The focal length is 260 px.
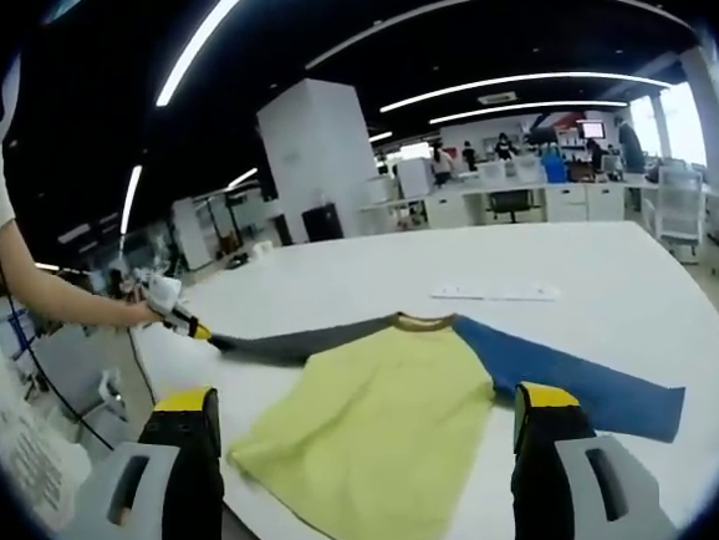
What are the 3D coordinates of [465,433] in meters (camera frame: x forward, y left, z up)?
(0.246, -0.123, -0.191)

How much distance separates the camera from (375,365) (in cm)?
41.2

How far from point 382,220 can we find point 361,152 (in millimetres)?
993

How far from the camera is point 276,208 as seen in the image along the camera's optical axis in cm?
375.2

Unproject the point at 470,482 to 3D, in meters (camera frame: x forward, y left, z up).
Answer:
(0.187, -0.113, -0.218)

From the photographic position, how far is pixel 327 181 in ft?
9.712

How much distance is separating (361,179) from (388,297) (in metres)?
2.916

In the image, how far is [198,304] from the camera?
3.614ft

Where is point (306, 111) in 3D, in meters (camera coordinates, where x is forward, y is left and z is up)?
(2.738, 0.648, 1.921)

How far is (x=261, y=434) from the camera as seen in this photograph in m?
0.309

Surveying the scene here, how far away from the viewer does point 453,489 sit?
0.184m

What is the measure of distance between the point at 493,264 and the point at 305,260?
0.863 m

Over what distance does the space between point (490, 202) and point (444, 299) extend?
2.876m

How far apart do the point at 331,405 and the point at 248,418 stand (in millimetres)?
155

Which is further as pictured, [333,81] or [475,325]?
[333,81]

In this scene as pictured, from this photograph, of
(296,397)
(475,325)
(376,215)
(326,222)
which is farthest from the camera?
(376,215)

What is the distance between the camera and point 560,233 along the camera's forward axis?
2.345ft

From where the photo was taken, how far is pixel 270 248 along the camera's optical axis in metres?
1.772

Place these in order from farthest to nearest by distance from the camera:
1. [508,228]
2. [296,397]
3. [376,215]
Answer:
[376,215] > [508,228] > [296,397]

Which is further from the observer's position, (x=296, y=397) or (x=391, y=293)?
(x=391, y=293)

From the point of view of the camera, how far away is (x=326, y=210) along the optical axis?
2.896 meters

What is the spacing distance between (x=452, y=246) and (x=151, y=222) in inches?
282.33

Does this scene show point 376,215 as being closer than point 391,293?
No
